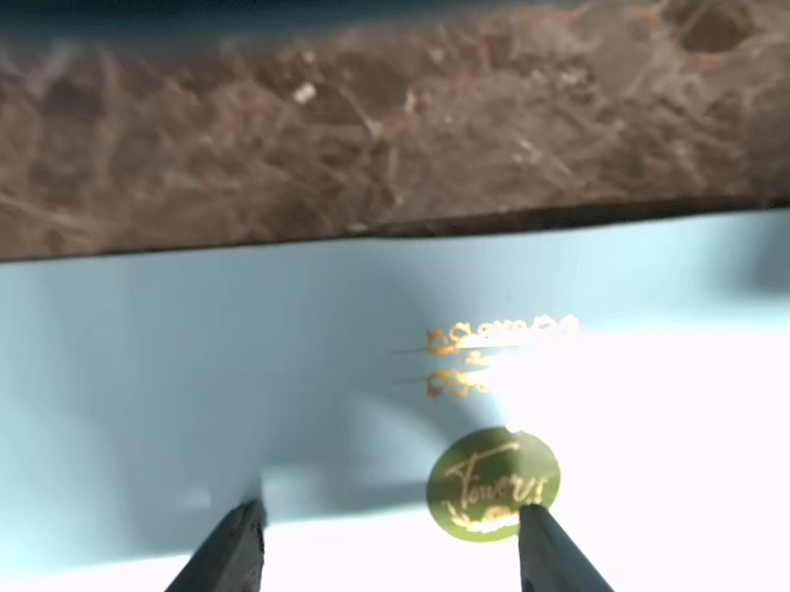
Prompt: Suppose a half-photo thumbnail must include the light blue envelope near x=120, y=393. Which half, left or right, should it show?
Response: Left.

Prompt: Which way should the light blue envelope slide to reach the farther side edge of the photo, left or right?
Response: Right.

